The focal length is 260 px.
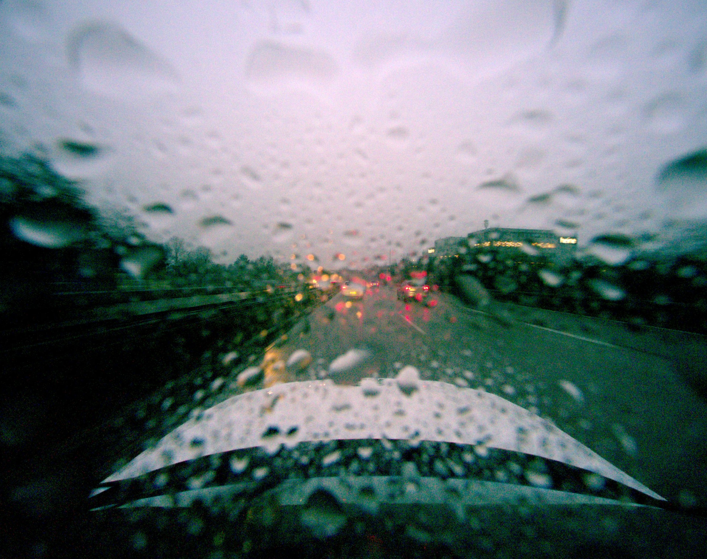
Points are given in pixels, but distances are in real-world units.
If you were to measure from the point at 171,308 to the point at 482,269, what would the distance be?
27.4m

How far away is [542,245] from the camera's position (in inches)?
993

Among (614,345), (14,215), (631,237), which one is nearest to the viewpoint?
(614,345)

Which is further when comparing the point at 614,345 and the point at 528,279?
the point at 528,279

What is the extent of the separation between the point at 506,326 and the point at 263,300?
8.76 m

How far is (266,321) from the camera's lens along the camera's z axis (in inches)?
379

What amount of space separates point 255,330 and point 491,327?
23.5 feet

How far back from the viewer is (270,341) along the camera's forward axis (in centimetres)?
677

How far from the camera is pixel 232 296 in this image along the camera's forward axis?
26.7 ft

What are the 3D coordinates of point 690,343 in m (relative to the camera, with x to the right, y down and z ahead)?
(7.60, 1.48, 6.06)

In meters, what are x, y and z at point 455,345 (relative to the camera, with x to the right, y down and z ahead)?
(2.20, 1.52, 6.03)

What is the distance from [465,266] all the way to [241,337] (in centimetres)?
2792

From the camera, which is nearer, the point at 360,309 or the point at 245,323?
the point at 245,323

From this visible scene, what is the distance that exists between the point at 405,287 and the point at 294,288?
7.27 meters

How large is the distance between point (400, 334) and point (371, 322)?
2.26 meters

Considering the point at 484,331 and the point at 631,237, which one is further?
the point at 631,237

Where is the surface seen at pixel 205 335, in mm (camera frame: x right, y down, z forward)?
(-3862, 1440, 6670)

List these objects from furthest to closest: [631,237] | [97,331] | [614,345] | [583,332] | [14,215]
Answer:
[631,237] > [14,215] > [583,332] > [614,345] > [97,331]

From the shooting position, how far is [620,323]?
342 inches

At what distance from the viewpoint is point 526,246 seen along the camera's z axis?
963 inches

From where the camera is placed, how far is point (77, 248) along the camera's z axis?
24.0 meters

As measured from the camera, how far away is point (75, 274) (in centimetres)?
1816

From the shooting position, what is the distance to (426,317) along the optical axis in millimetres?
17708
